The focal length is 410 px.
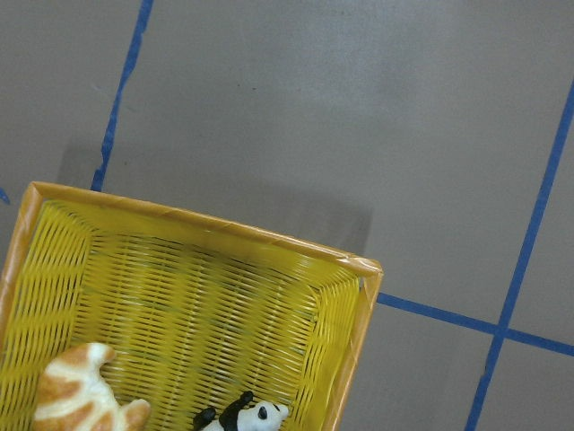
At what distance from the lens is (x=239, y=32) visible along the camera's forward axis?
1.254ft

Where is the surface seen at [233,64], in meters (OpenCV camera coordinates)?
(-0.050, -0.138, 0.383)

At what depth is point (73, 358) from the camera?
348 mm

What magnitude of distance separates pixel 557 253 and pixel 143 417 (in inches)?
16.06

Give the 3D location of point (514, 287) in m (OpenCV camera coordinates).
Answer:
(0.213, 0.069, 0.390)

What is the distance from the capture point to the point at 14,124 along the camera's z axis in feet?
1.264

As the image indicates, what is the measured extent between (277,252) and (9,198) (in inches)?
10.27

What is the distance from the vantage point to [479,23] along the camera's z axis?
38.1cm

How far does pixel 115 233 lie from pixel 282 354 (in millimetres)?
188

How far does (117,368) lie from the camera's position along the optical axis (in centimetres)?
37.9

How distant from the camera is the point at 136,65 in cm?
38.4

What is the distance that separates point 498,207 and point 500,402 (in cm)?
18.5

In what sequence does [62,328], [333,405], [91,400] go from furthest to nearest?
[62,328]
[91,400]
[333,405]

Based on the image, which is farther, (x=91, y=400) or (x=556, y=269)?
(x=556, y=269)

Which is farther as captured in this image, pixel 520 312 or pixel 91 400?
pixel 520 312

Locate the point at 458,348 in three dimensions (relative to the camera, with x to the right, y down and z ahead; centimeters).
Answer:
(16.1, 12.7, 39.1)

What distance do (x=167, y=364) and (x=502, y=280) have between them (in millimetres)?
321

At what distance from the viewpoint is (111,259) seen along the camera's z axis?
0.377 meters

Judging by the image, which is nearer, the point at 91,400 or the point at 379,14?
the point at 91,400

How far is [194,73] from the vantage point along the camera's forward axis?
0.384 meters

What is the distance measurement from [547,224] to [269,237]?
26.7 centimetres

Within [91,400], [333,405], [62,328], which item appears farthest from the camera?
[62,328]

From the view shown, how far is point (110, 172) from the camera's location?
15.20 inches
